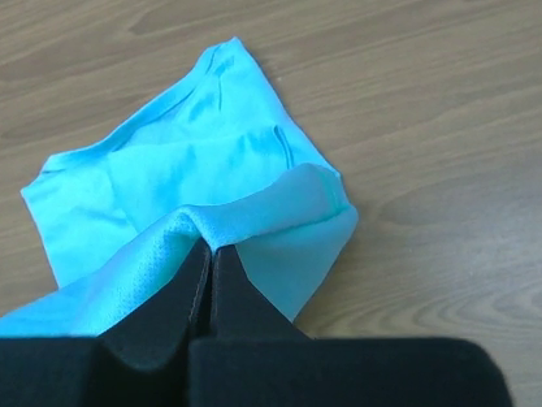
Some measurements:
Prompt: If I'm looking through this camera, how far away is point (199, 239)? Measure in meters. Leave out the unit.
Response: 0.15

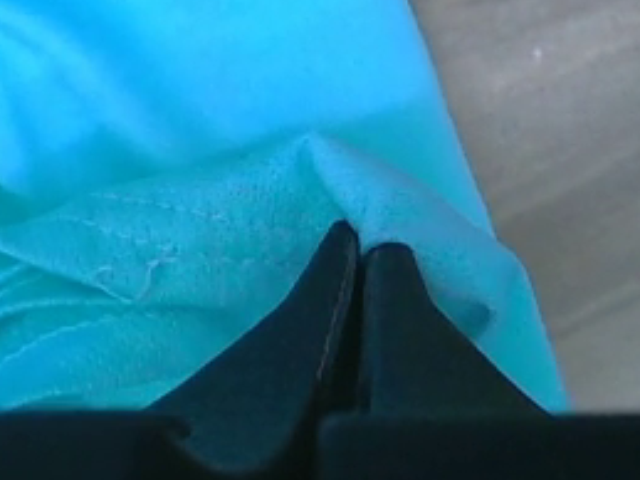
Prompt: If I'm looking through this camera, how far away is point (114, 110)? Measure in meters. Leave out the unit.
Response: 0.20

